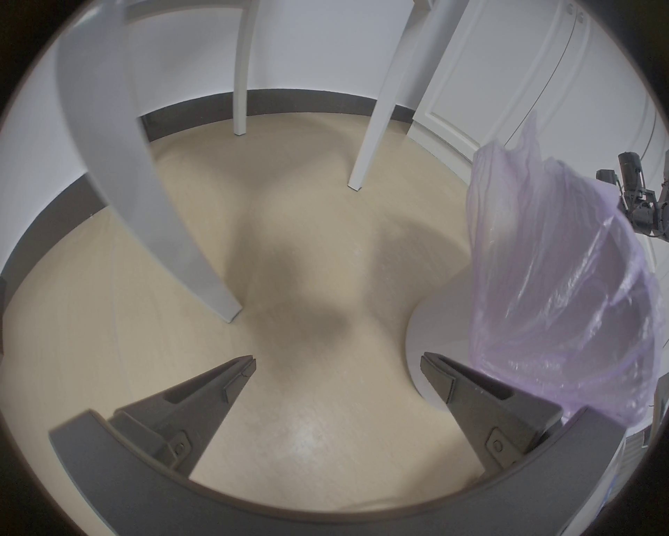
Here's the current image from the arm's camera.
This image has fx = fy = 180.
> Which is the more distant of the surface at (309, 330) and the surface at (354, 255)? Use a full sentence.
Of the surface at (309, 330) and the surface at (354, 255), the more remote from the camera is the surface at (354, 255).
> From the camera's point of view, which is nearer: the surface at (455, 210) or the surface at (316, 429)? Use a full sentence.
Out of the surface at (455, 210) and the surface at (316, 429), closest to the camera is the surface at (316, 429).
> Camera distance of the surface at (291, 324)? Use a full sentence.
The depth of the surface at (291, 324) is 20.6 cm.
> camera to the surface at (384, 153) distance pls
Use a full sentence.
The surface at (384, 153) sits 51.2 cm from the camera.
